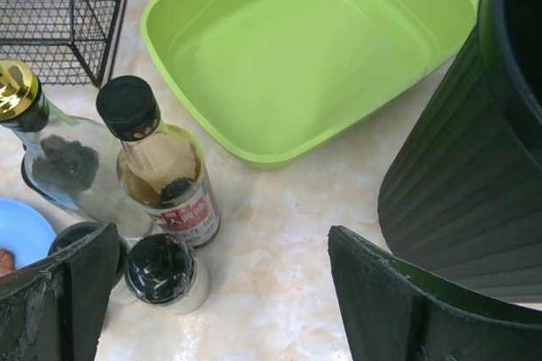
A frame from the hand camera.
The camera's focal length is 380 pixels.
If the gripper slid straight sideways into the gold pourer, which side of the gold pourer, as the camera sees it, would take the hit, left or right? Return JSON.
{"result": "right"}
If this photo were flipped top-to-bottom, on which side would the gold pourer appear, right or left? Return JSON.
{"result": "left"}
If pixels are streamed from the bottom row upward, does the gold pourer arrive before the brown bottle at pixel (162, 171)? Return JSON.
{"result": "no"}
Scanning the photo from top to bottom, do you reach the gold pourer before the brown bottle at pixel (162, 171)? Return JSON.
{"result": "yes"}
